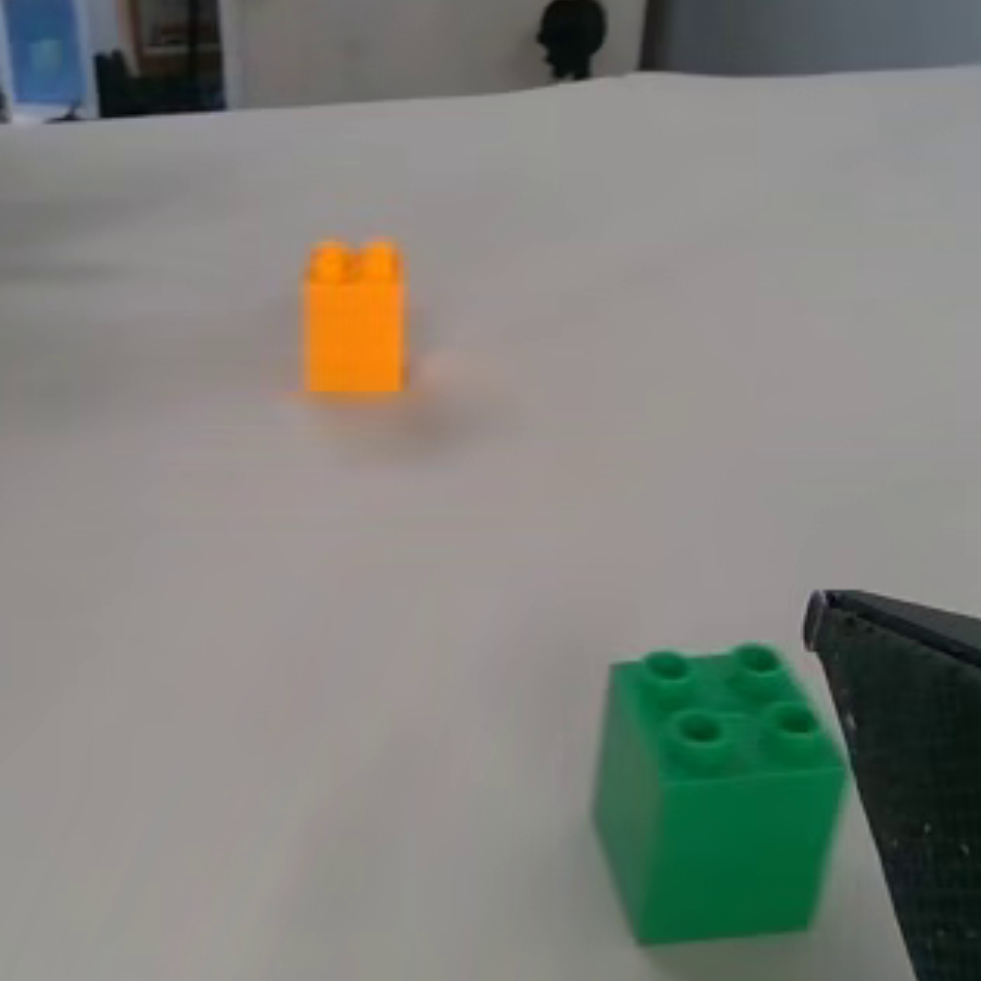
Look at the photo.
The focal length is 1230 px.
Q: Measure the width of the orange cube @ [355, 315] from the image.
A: About 1.3 in
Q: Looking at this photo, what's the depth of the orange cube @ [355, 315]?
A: About 15.0 in
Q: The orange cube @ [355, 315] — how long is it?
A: About 1.9 in
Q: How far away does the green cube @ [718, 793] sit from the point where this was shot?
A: About 7.8 in
